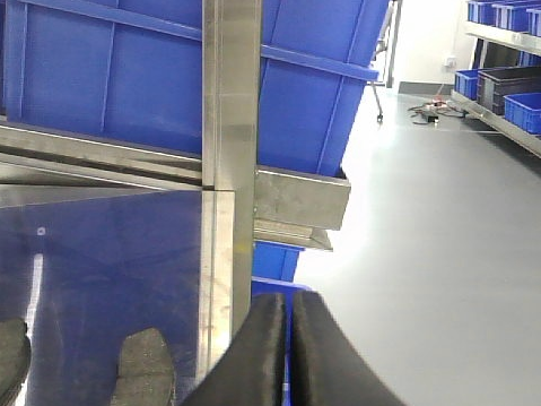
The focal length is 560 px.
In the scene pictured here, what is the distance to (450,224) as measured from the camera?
259.2cm

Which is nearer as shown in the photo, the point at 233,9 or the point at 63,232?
the point at 63,232

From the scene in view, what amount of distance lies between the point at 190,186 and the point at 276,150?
13.7 cm

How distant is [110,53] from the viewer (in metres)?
0.69

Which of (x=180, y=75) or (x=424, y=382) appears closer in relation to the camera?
(x=180, y=75)

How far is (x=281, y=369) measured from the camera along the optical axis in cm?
9.5

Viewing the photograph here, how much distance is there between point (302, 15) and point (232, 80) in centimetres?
14.3

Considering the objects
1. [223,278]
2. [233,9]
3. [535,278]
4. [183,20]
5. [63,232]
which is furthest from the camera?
[535,278]

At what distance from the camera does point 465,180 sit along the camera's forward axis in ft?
10.31

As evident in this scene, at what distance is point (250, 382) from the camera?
8.2cm

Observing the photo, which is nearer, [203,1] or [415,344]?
[203,1]

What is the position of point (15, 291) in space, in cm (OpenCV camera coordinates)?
(-19.7, 6.8, 44.2)

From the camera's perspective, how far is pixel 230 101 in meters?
0.63

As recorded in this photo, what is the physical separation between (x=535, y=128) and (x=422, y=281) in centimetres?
159.5

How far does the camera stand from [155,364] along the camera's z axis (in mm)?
355

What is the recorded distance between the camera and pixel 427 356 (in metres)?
1.70

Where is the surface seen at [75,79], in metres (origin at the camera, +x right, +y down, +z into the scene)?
(-0.243, -0.154, 0.704)

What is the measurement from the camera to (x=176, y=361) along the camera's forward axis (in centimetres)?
37.8

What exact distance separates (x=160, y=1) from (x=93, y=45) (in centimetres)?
9.9

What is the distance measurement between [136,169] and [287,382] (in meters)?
0.63

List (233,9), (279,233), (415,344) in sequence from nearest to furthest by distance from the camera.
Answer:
(233,9), (279,233), (415,344)

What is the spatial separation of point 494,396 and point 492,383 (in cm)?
5.4

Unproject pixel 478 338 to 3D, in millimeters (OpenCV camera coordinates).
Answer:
(668, 437, 1791)
